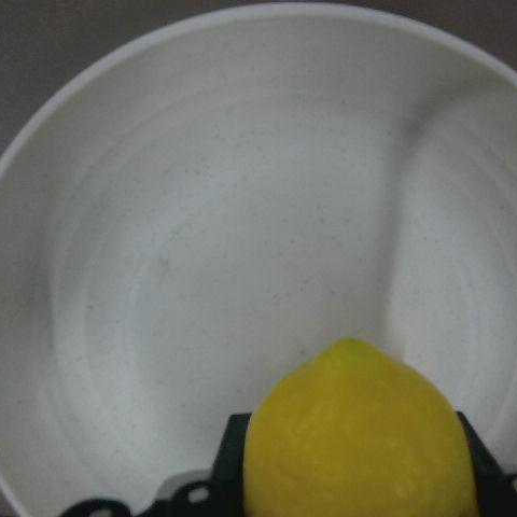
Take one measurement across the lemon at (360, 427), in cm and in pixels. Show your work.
True size ≈ 5.0 cm
Opposite edges: (248, 427), (461, 427)
Apparent size = 461 - 248 = 213 px
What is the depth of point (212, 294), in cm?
16.2
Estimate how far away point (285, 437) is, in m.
0.11
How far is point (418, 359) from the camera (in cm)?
16.7
